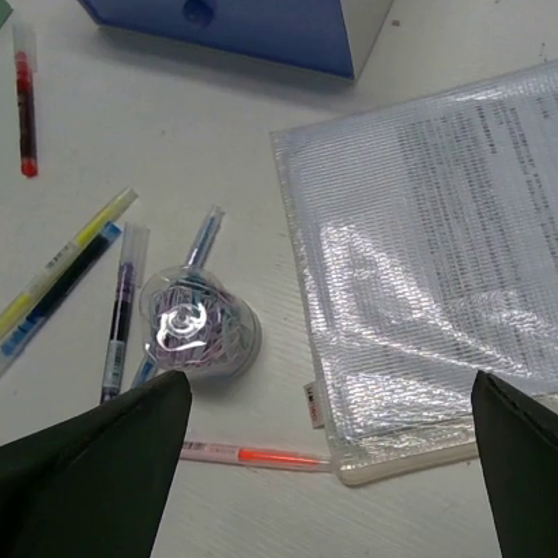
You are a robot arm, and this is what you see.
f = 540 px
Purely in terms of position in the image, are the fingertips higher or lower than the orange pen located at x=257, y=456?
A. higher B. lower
A
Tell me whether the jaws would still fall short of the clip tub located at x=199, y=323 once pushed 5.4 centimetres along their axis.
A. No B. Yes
B
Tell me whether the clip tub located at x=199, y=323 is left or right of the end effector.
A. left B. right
A
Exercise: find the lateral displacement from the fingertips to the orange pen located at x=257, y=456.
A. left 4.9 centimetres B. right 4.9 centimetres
A
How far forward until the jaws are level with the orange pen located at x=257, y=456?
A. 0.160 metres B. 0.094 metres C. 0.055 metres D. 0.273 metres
C
